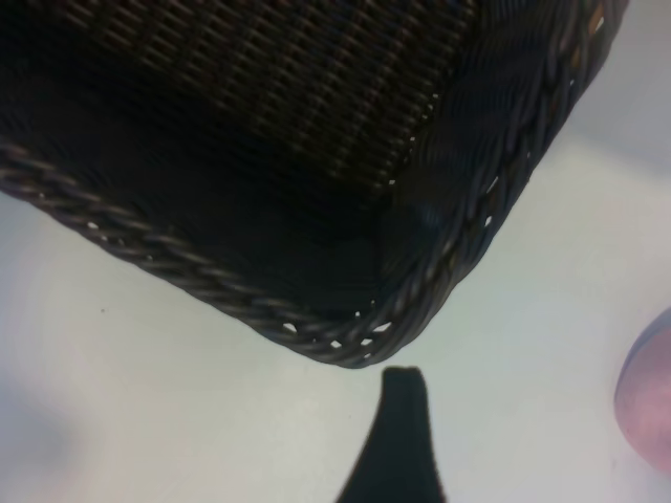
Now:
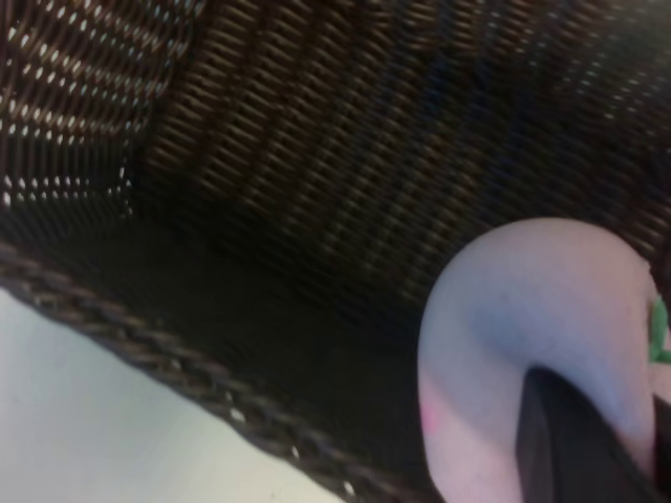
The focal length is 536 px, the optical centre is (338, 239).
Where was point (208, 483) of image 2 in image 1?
[39, 308]
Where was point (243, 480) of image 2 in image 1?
[73, 304]
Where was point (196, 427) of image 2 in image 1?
[24, 253]
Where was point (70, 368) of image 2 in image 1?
out of view
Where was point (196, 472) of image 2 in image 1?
[27, 297]
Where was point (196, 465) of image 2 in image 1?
[27, 291]
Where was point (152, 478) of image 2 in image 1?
out of view
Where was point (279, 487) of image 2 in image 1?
[107, 310]
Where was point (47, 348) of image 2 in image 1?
out of view
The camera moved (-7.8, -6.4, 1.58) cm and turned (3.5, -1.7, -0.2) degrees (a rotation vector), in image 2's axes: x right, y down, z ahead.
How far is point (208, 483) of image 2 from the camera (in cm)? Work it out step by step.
Match in image 1: (39, 308)
Lens distortion: small
With the camera's turn undone = (39, 308) rotated by (-3.5, 1.7, 0.2) degrees = (56, 339)
Disparity in x = 56 - 208 = -152 px
Pixels from centre = 56 - 338 = -282 px
Depth = (focal length * move right - pixels from centre * move ahead) / disparity = (536 * (-7.8) - (-282) * 1.58) / (-152) = (-4180.8 - (-445.56)) / (-152) = -3735.24 / (-152) = 24.6 cm
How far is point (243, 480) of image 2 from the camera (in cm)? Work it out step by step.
Match in image 1: (73, 304)
Lens distortion: small
With the camera's turn undone = (73, 304) rotated by (-3.5, 1.7, 0.2) degrees = (90, 335)
Disparity in x = 90 - 243 = -153 px
Pixels from centre = 90 - 338 = -248 px
Depth = (focal length * move right - pixels from centre * move ahead) / disparity = (536 * (-7.8) - (-248) * 1.58) / (-153) = (-4180.8 - (-391.84)) / (-153) = -3788.96 / (-153) = 24.8 cm
